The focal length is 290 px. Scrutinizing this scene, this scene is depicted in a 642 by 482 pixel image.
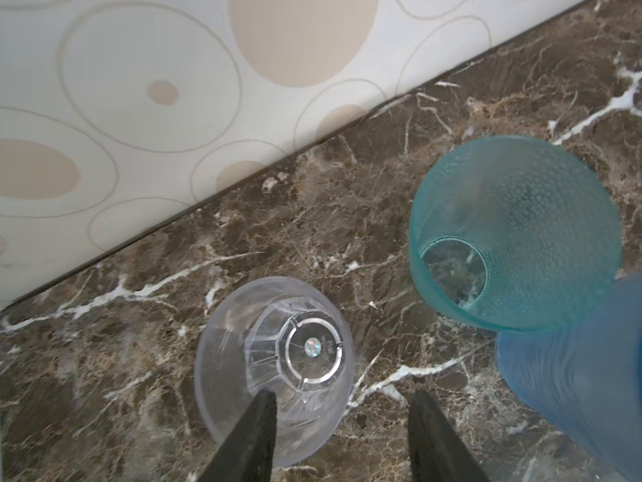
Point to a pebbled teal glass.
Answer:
[511,235]

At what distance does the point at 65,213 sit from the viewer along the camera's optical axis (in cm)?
26.1

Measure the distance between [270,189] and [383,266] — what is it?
0.126 metres

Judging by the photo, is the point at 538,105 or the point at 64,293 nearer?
the point at 538,105

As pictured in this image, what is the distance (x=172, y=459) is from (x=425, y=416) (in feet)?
0.807

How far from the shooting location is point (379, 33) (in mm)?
223

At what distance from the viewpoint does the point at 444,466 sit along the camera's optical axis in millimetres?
63

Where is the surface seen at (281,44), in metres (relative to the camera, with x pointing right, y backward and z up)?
(-0.027, -0.205, 0.129)

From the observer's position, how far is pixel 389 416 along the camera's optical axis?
0.677 feet

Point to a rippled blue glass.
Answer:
(600, 385)

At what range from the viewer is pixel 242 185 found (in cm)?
29.1

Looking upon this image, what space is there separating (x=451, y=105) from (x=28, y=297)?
455mm

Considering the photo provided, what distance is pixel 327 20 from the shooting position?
0.664 ft

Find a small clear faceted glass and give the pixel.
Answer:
(274, 373)

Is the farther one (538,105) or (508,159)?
(538,105)

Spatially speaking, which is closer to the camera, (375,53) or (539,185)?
(539,185)

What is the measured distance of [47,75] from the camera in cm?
17.3

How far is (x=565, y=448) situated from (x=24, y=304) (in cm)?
48.1

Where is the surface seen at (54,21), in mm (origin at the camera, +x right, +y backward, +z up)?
(-133, -154, 104)

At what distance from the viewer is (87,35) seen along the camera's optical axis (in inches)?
6.45
